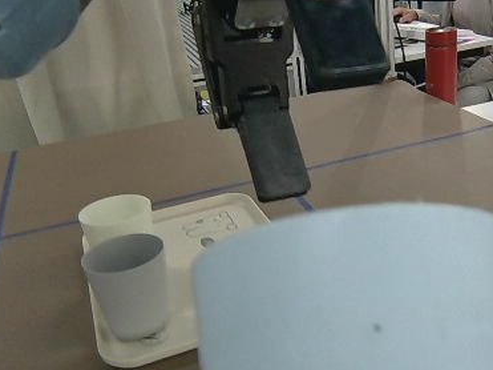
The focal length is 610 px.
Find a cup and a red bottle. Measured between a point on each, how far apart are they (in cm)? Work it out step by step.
Cup: pixel (130, 286), depth: about 55.5 cm
Red bottle: pixel (440, 40), depth: about 123.5 cm
Offset across the image: about 56.0 cm
Depth offset = 123.5 - 55.5 = 68.0 cm
Straight-line distance = sqrt(offset across the image^2 + depth offset^2) = sqrt(56.0^2 + 68.0^2) = 88.1 cm
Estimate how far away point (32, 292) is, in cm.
69.4
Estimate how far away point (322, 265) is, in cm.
9.8
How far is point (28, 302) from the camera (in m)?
0.674
